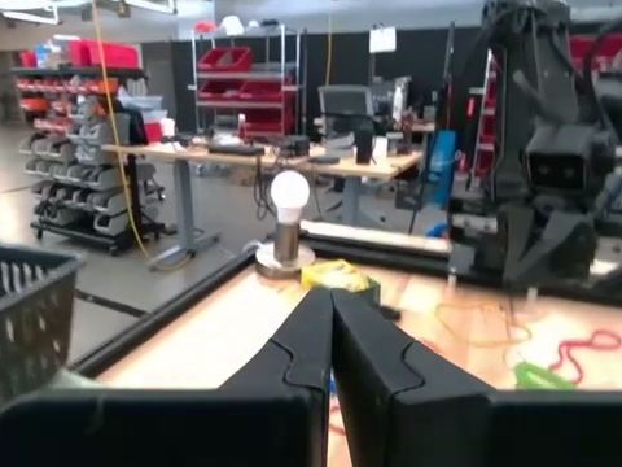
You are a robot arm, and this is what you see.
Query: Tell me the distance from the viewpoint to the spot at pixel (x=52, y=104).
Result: ~2760 mm
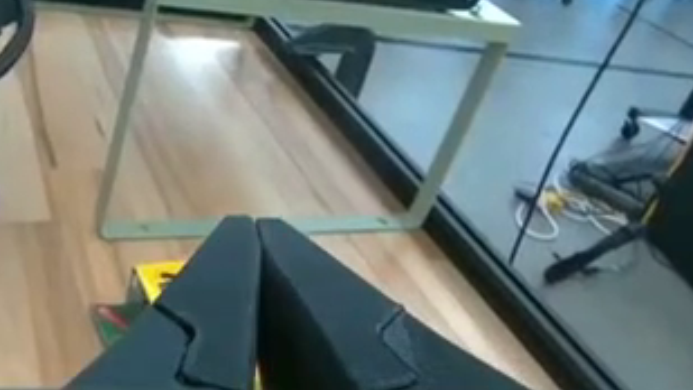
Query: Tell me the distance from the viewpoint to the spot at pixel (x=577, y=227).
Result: ~2508 mm
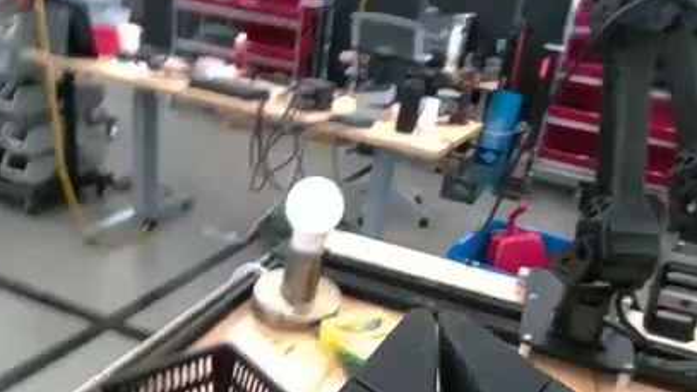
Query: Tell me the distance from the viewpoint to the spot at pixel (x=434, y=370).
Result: ~81 mm
